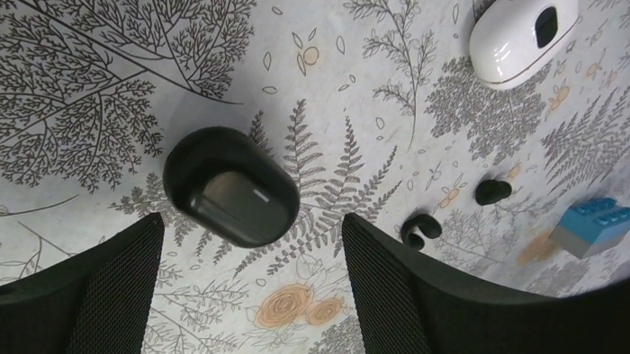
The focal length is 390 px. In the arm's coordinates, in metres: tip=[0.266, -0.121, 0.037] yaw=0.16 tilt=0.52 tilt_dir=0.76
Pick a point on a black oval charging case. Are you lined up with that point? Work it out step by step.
Black oval charging case: at (230, 189)
Going straight down, the gripper lands at: (249, 210)
Error right in the image ≈ -0.007 m
Error up in the image ≈ 0.013 m
Image right, in the arm's axes = (cos(yaw), sin(yaw)) = (cos(0.16), sin(0.16)) = (0.987, 0.159)
Image up, in the arm's axes = (-sin(yaw), cos(yaw)) = (-0.159, 0.987)
Move = error right × image right + error up × image up = -0.007 × (0.987, 0.159) + 0.013 × (-0.159, 0.987) = (-0.009, 0.012) m
New position = tip + move = (0.266, -0.121) + (-0.009, 0.012) = (0.257, -0.109) m
Length of the move = √((-0.009)² + 0.012²) = 0.015 m
Lined up (within 0.02 m)? 0.015 < 0.02, so yes
